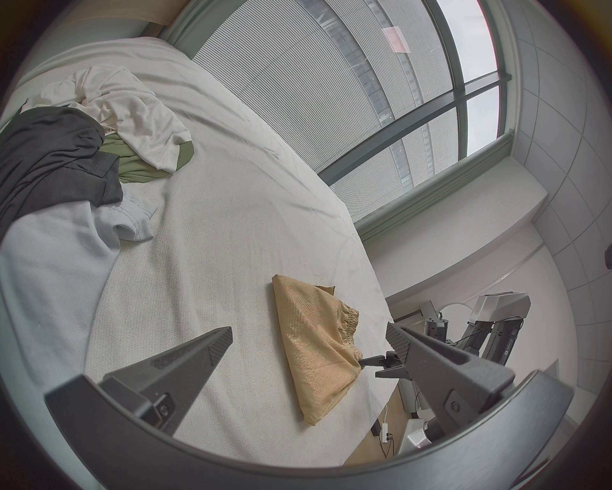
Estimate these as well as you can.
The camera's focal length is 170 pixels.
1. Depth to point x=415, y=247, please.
1747 mm from the camera.
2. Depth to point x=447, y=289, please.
1771 mm from the camera.
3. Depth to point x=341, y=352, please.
289 mm from the camera.
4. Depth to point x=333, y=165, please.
1392 mm from the camera.
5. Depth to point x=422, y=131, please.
1099 mm from the camera.
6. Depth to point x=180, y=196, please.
215 mm from the camera.
